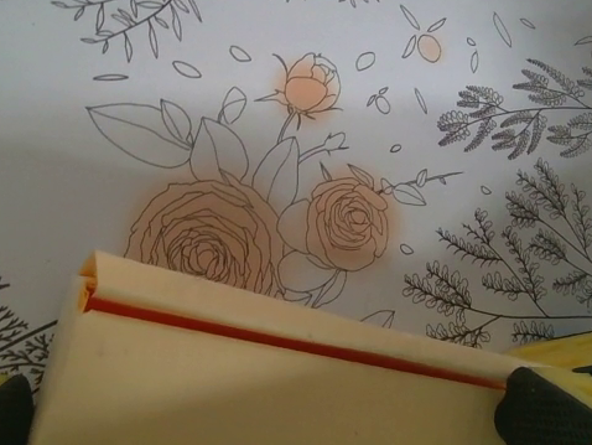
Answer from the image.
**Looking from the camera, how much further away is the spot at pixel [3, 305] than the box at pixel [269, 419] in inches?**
0.9

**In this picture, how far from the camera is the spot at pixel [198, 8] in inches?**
4.9

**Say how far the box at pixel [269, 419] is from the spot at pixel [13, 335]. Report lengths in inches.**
2.4

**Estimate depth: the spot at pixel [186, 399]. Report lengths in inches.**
2.7

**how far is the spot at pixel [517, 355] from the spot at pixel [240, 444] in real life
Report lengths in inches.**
4.2

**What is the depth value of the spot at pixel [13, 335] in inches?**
3.8

